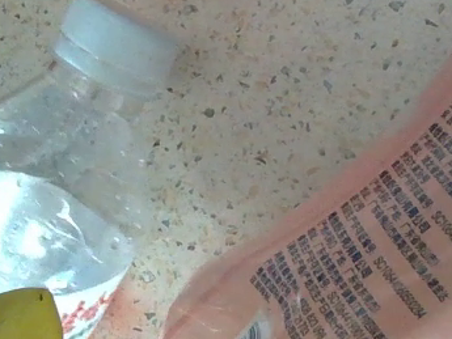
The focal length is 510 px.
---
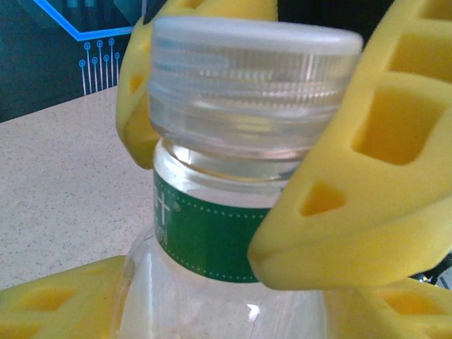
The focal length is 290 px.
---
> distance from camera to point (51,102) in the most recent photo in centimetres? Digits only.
66.5
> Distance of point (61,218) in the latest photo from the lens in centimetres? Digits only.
45.0
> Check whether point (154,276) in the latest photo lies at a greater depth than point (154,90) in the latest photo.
yes
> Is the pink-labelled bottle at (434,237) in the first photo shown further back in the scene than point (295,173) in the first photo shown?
no
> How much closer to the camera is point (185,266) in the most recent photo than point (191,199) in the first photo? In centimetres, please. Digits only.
10.3
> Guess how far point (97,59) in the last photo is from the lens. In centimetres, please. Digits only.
71.9
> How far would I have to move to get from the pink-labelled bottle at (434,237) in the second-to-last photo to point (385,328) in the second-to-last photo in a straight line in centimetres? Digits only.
1.9
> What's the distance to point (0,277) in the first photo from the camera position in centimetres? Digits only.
14.3
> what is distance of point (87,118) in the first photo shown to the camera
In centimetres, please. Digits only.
15.4
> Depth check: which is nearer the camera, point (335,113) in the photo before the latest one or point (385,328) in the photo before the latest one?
point (385,328) in the photo before the latest one
